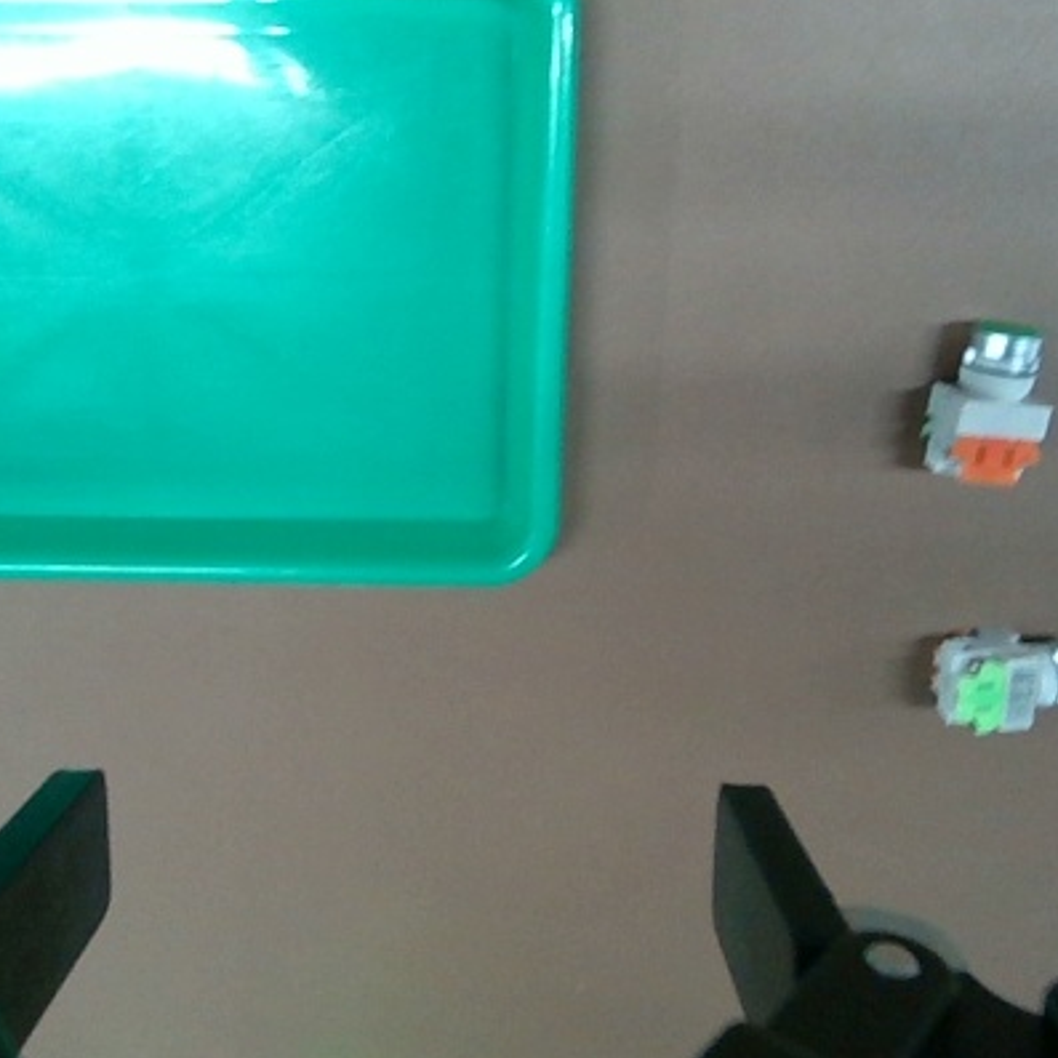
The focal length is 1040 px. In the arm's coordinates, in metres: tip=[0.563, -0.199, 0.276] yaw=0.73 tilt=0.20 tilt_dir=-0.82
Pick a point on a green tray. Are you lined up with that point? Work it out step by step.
Green tray: at (129, 251)
Where the gripper would land: (448, 410)
Gap right in the image ≈ -0.126 m
Gap up in the image ≈ 0.069 m
Image right, in the arm's axes = (cos(yaw), sin(yaw)) = (cos(0.73), sin(0.73)) = (0.745, 0.667)
Image up, in the arm's axes = (-sin(yaw), cos(yaw)) = (-0.667, 0.745)
Move = gap right × image right + gap up × image up = -0.126 × (0.745, 0.667) + 0.069 × (-0.667, 0.745) = (-0.140, -0.033) m
Goal = tip + move = (0.563, -0.199) + (-0.140, -0.033) = (0.423, -0.232) m
Distance to move = √((-0.140)² + (-0.033)²) = 0.144 m
Lined up (within 0.02 m)? 0.144 ≥ 0.02, so no
